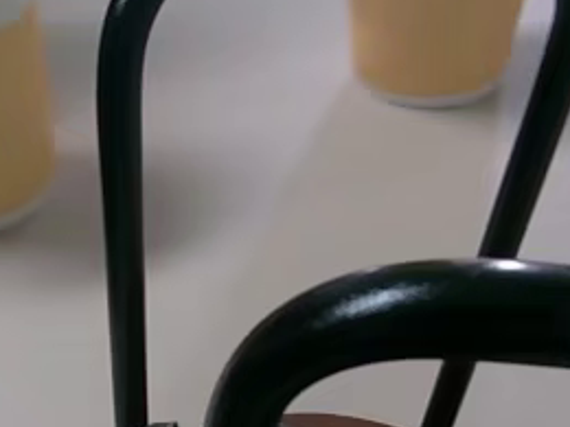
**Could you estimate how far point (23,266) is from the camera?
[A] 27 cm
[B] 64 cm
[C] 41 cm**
A

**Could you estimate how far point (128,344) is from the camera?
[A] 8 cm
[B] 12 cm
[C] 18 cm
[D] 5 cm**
B

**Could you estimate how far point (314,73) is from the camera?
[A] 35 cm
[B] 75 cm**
A

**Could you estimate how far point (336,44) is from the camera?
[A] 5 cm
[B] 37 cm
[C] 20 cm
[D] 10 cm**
B

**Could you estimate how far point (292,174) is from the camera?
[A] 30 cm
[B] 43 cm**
A

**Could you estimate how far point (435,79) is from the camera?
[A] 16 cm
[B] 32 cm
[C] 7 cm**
B

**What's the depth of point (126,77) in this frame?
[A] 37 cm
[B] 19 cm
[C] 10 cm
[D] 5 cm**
C

